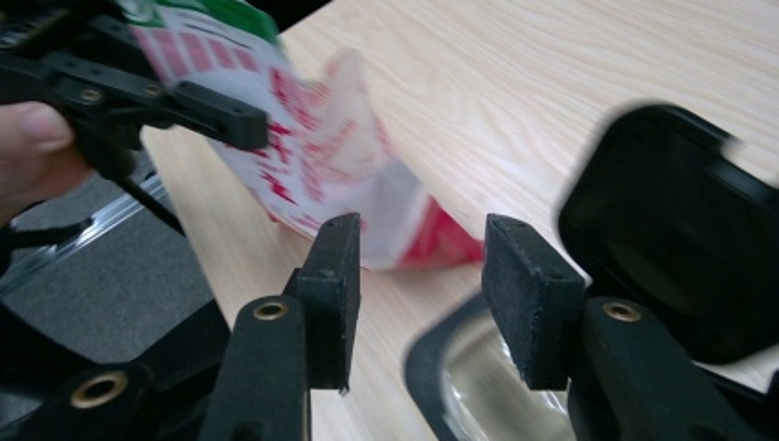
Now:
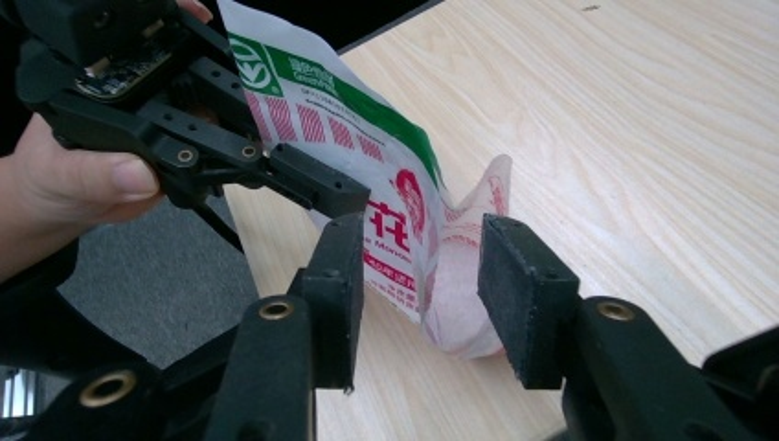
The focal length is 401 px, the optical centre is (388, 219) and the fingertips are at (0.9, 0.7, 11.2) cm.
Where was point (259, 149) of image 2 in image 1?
[162, 88]
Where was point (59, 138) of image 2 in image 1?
out of view
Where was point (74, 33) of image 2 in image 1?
out of view
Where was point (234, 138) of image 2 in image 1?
[136, 79]
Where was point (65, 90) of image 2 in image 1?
out of view
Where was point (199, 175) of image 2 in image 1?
[108, 114]
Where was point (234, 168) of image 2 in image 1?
[141, 106]
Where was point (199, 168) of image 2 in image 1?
[106, 107]
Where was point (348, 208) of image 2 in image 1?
[246, 136]
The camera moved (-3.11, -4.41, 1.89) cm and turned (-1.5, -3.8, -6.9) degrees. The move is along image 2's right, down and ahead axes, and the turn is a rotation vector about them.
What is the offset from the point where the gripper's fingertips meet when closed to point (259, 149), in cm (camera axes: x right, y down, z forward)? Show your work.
Match in image 1: (162, 88)
Lens distortion: small
With the camera's turn undone = (162, 88) rotated by (1.5, 3.8, 6.9) degrees = (211, 57)
Shift in y = 57 - 149 = -92 px
Pixels from centre = 57 - 219 = -162 px
Depth = (focal length * move down - pixels from centre * move ahead) / shift = (401 * (-4.41) - (-162) * 1.89) / (-92) = (-1768.41 - (-306.18)) / (-92) = -1462.23 / (-92) = 15.9 cm
Right of the camera = (x - centre x) * depth / focal length = (259 - 388) * 15.9 / 401 = -5.1 cm
Down from the camera = (y - centre y) * depth / focal length = (149 - 219) * 15.9 / 401 = -2.8 cm
From the fingertips = (right, down, depth) - fingertips = (-5.1, -2.8, 15.9) - (0.9, 0.7, 11.2) = (-6.0, -3.5, 4.7) cm
Is that point where the fingertips would close? no
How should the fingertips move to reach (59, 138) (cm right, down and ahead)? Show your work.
Match in image 1: out of view, so can't triangulate
Depth ~ 16.0 cm
Right of the camera ~ -13.3 cm
Down from the camera ~ -3.3 cm
From the fingertips = (right, down, depth) - fingertips = (-13.3, -3.3, 16.0) - (0.9, 0.7, 11.2) = (-14.2, -4.0, 4.8) cm
Is that point where the fingertips would close? no
